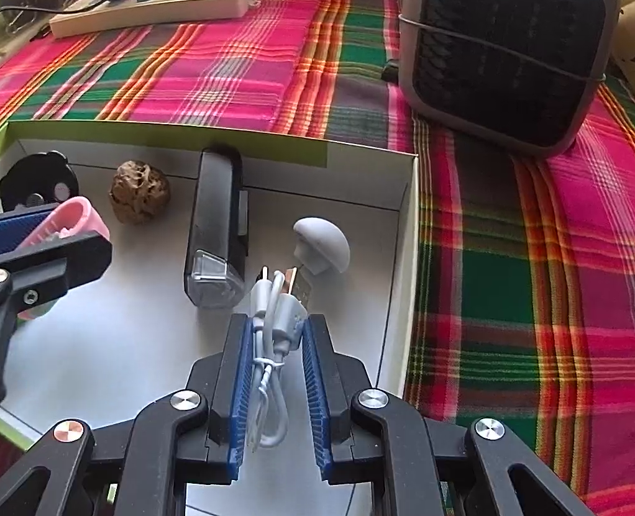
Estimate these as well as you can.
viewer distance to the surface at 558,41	13.9 cm
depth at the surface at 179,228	17.0 cm
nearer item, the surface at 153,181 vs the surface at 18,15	The surface at 153,181
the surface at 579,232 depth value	17.7 cm
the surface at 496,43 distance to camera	15.6 cm
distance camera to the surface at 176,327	14.4 cm
